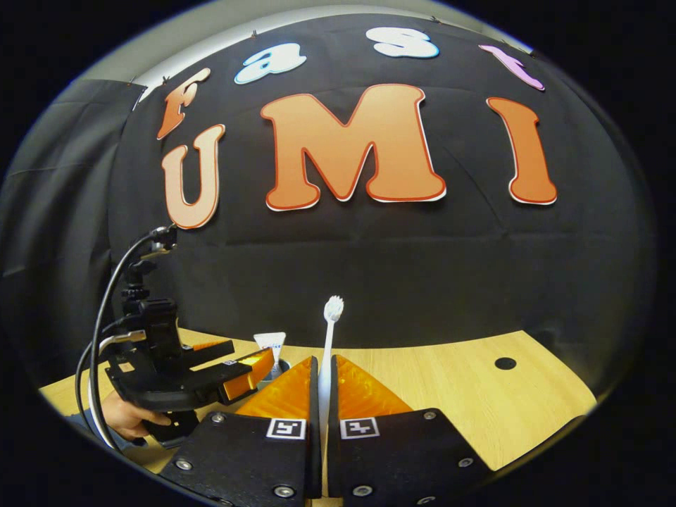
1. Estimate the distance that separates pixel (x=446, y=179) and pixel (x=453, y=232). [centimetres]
11.6
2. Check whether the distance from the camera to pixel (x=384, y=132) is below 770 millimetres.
Yes.
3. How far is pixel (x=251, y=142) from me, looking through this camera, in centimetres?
43.7
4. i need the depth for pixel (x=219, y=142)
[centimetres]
45.6
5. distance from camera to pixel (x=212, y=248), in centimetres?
53.0
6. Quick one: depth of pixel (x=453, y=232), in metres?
0.400
